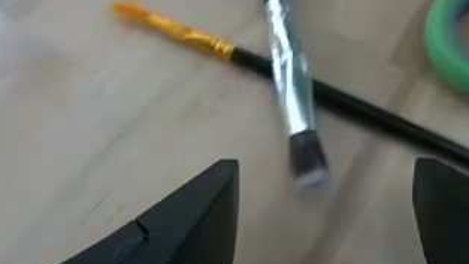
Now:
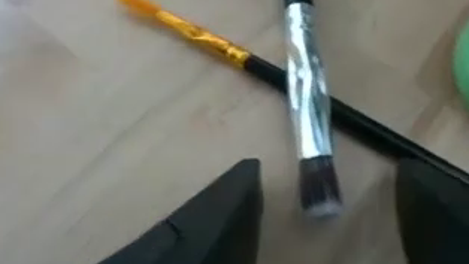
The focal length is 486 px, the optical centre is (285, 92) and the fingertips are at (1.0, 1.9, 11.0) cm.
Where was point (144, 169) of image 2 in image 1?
[145, 159]
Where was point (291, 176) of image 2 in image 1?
[281, 152]
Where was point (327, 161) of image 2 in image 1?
[313, 135]
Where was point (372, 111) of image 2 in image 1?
[352, 88]
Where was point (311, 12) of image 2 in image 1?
[289, 3]
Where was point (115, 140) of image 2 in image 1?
[117, 136]
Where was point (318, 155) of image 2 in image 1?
[304, 130]
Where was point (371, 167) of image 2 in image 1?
[354, 138]
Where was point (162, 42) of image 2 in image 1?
[153, 43]
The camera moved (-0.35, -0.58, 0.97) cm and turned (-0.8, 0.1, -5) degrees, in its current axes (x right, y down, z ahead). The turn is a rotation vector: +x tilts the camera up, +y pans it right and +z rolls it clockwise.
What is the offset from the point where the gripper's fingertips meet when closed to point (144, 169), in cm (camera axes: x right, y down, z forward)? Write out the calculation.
Same point in image 1: (145, 159)
Lens distortion: small
Corrected for the turn = (145, 159) rotated by (0.8, -0.1, 5) degrees = (139, 140)
Shift in y = 140 - 169 = -29 px
Pixels from centre = 140 - 92 = 48 px
Depth = (focal length * move down - pixels from centre * move ahead) / shift = (486 * (-0.58) - 48 * 0.97) / (-29) = (-281.88 - 46.56) / (-29) = -328.44 / (-29) = 11.3 cm
Right of the camera = (x - centre x) * depth / focal length = (144 - 285) * 11.3 / 486 = -3.3 cm
Down from the camera = (y - centre y) * depth / focal length = (169 - 92) * 11.3 / 486 = 1.8 cm
From the fingertips = (right, down, depth) - fingertips = (-3.3, 1.8, 11.3) - (1.0, 1.9, 11.0) = (-4.3, -0.1, 0.3) cm
Would closing now pinch that exact spot? maybe
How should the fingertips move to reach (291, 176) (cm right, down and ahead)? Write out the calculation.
Same point in image 1: (281, 152)
Lens distortion: small
Corrected for the turn = (281, 152) rotated by (0.8, -0.1, 5) degrees = (275, 145)
Shift in y = 145 - 176 = -31 px
Pixels from centre = 145 - 92 = 53 px
Depth = (focal length * move down - pixels from centre * move ahead) / shift = (486 * (-0.58) - 53 * 0.97) / (-31) = (-281.88 - 51.41) / (-31) = -333.29 / (-31) = 10.8 cm
Right of the camera = (x - centre x) * depth / focal length = (291 - 285) * 10.8 / 486 = 0.1 cm
Down from the camera = (y - centre y) * depth / focal length = (176 - 92) * 10.8 / 486 = 1.9 cm
From the fingertips = (right, down, depth) - fingertips = (0.1, 1.9, 10.8) - (1.0, 1.9, 11.0) = (-0.9, 0.0, -0.2) cm
Would closing now pinch that exact spot? yes
